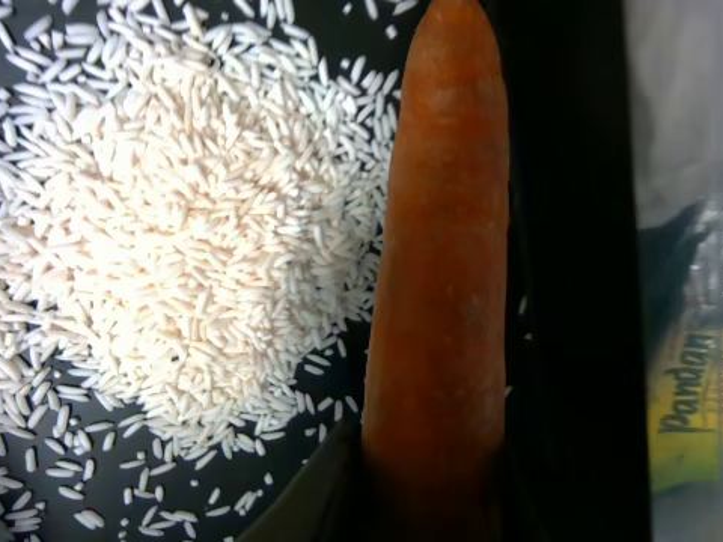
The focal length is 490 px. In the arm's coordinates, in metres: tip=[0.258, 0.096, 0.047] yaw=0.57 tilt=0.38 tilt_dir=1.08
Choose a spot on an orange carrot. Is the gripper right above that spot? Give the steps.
Orange carrot: pixel (434, 414)
Spot straight below the gripper: (417, 444)
Offset right in the image ≈ -0.002 m
Offset up in the image ≈ 0.015 m
Image right, in the arm's axes = (cos(yaw), sin(yaw)) = (cos(0.57), sin(0.57)) = (0.842, 0.540)
Image up, in the arm's axes = (-sin(yaw), cos(yaw)) = (-0.540, 0.842)
Move = offset right × image right + offset up × image up = -0.002 × (0.842, 0.540) + 0.015 × (-0.540, 0.842) = (-0.010, 0.012) m
Goal = tip + move = (0.258, 0.096) + (-0.010, 0.012) = (0.248, 0.108) m
Distance to move = √((-0.010)² + 0.012²) = 0.016 m
Lined up (within 0.02 m)? 0.016 < 0.02, so yes
